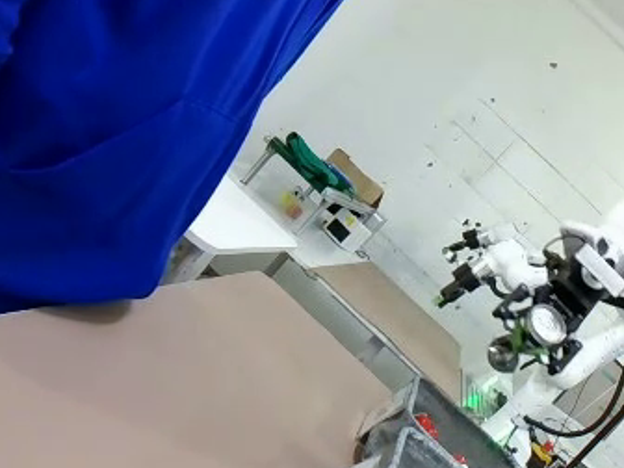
How far away does pixel column 38, row 411 sit from the point where this was shot? Tell me briefly. -> Pixel column 38, row 411 sits 44.9 cm from the camera.
How far away does pixel column 355, row 36 sit from the point where this was shot? Tell me briefly. -> Pixel column 355, row 36 sits 351.0 cm from the camera.
How far away does pixel column 273, row 233 sit from the point where this was shot? Tell me briefly. -> Pixel column 273, row 233 sits 155.7 cm from the camera.
How far away does pixel column 175, row 164 sit from the point where this was shot? Tell me briefly. -> Pixel column 175, row 164 sits 56.3 cm from the camera.
How far away does pixel column 411, row 0 sit from the point where this was shot? Tell me briefly. -> Pixel column 411, row 0 sits 370.6 cm from the camera.
How far away does pixel column 54, row 214 sit from the point where this was shot? Tell me briefly. -> Pixel column 54, row 214 sits 52.7 cm from the camera.
Give me the range from the camera to pixel column 372, row 405. Answer in a sentence. -> Pixel column 372, row 405 has a depth from the camera of 100.8 cm.
What distance separates pixel column 54, row 214 from pixel column 355, row 36? Answer in a sentence. -> A straight line from pixel column 54, row 214 to pixel column 355, row 36 would be 318.7 cm long.
